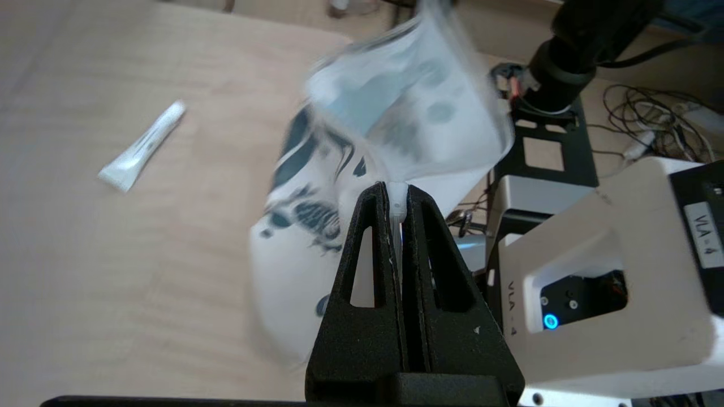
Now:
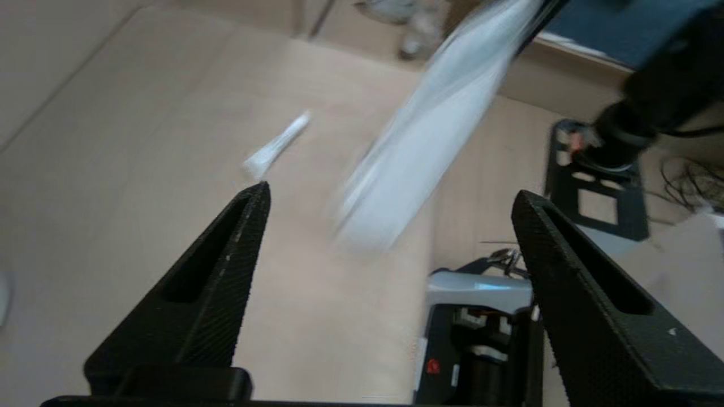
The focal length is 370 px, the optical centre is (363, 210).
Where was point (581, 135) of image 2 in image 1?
[518, 80]
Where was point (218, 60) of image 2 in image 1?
[59, 41]
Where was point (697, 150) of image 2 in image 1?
[634, 78]
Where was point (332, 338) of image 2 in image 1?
[240, 376]
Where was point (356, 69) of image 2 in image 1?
[244, 34]
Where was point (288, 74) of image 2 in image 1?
[157, 50]
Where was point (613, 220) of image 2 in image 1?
[560, 167]
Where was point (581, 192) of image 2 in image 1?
[526, 140]
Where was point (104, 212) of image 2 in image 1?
out of view
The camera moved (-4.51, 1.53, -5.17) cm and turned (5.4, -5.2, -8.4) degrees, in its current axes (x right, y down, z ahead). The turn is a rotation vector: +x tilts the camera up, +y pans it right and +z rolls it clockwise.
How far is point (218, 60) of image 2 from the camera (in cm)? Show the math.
In image 1: (59, 41)
Lens distortion: small
With the camera's turn undone = (59, 41) rotated by (-5.4, 5.2, 8.4) degrees = (144, 55)
Parallax in x = 144 − 218 = -74 px
Pixels from centre = 144 − 363 = -219 px
Depth = (focal length × move right − pixels from centre × move ahead) ÷ parallax = (370 × (-4.51) − (-219) × (-5.17)) ÷ (-74) = (-1668.7 − 1132.23) ÷ (-74) = -2800.93 ÷ (-74) = 37.9 cm
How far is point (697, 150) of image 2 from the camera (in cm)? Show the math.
In image 1: (634, 78)
Lens distortion: small
With the camera's turn undone = (634, 78) rotated by (-5.4, 5.2, 8.4) degrees = (697, 153)
Parallax in y = 153 − 150 = 3 px, too small to triangulate
Estimated depth ≈ 155.3 cm
